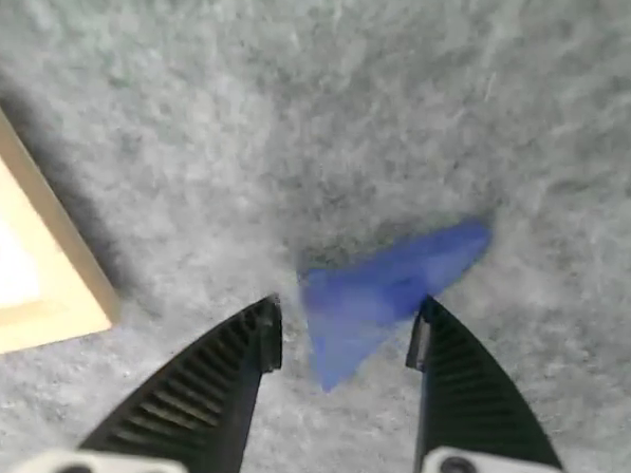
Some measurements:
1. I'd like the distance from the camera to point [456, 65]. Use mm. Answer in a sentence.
In this image, the depth of point [456, 65] is roughly 94 millimetres.
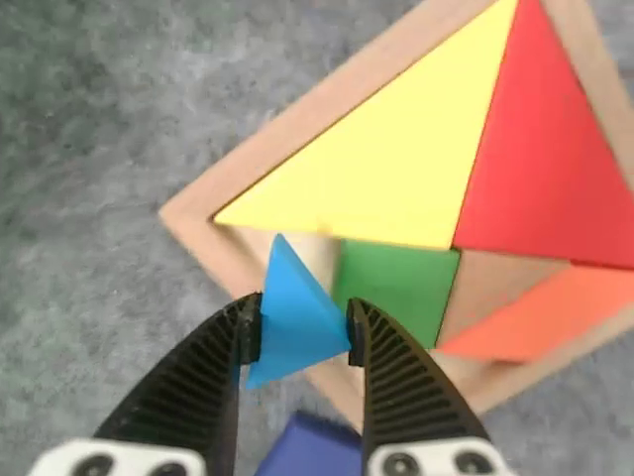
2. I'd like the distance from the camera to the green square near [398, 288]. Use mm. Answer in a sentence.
In this image, the depth of the green square near [398, 288] is roughly 136 millimetres.
